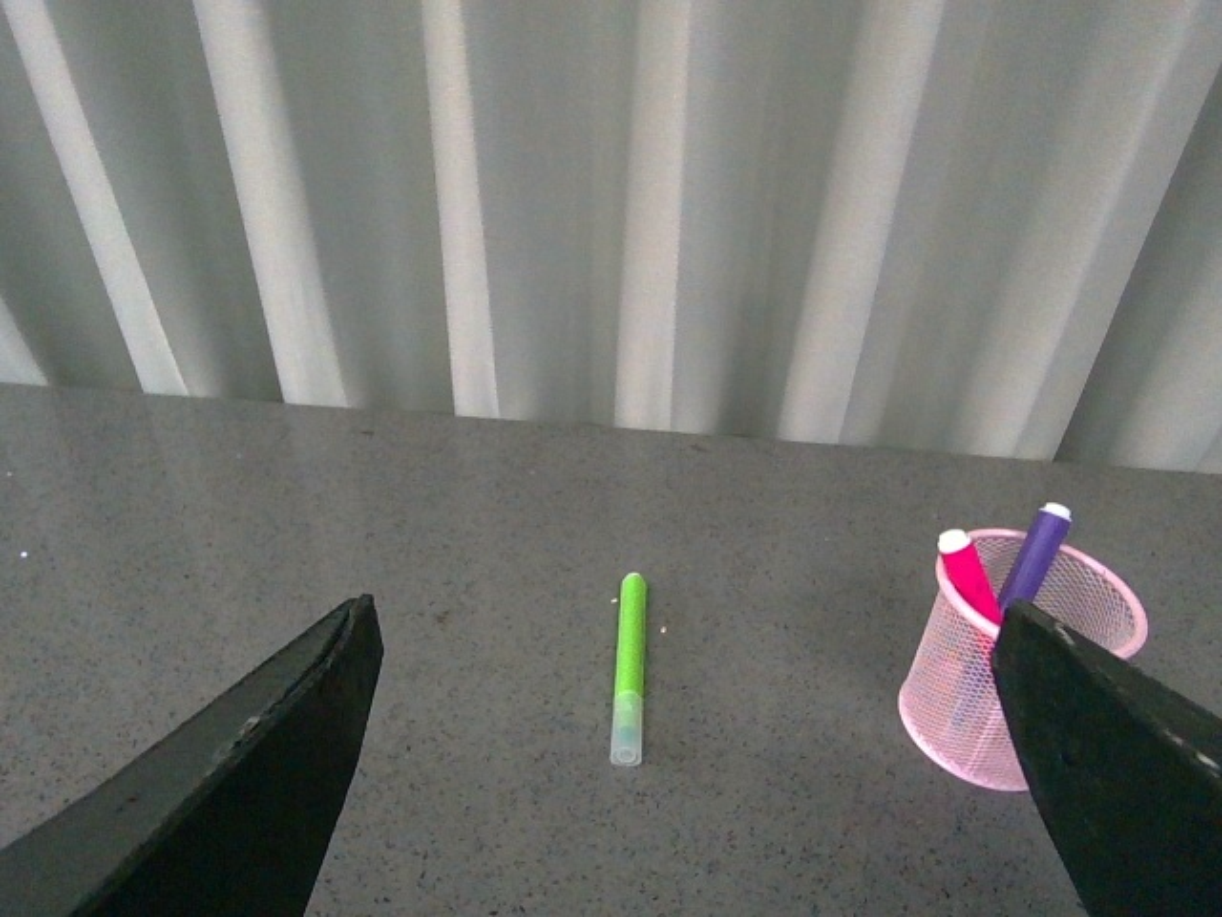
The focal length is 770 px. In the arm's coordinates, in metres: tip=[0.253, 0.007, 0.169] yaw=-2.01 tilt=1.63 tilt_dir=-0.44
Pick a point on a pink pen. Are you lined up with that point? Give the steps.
Pink pen: at (957, 549)
Going straight down, the gripper lands: below the image
Gap right in the image ~ 0.169 m
Gap up in the image ~ 0.237 m
Image right, in the arm's axes = (cos(yaw), sin(yaw)) = (cos(-2.01), sin(-2.01)) = (-0.425, -0.905)
Image up, in the arm's axes = (-sin(yaw), cos(yaw)) = (0.905, -0.425)
Move = gap right * image right + gap up * image up = 0.169 * (-0.425, -0.905) + 0.237 * (0.905, -0.425) = (0.143, -0.254) m
Target = tip + move = (0.253, 0.007) + (0.143, -0.254) = (0.396, -0.247) m
Distance to move = sqrt(0.143**2 + (-0.254)**2) = 0.291 m
Lined up (within 0.02 m)? 0.291 >= 0.02, so no
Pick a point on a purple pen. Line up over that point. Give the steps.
Purple pen: at (1051, 524)
Going straight down, the gripper lands: below the image
Gap right in the image ~ 0.187 m
Gap up in the image ~ 0.200 m
Image right, in the arm's axes = (cos(yaw), sin(yaw)) = (cos(-2.01), sin(-2.01)) = (-0.425, -0.905)
Image up, in the arm's axes = (-sin(yaw), cos(yaw)) = (0.905, -0.425)
Move = gap right * image right + gap up * image up = 0.187 * (-0.425, -0.905) + 0.200 * (0.905, -0.425) = (0.102, -0.254) m
Target = tip + move = (0.253, 0.007) + (0.102, -0.254) = (0.355, -0.247) m
Distance to move = sqrt(0.102**2 + (-0.254)**2) = 0.274 m
Lined up before moving (within 0.02 m)? 0.274 >= 0.02, so no
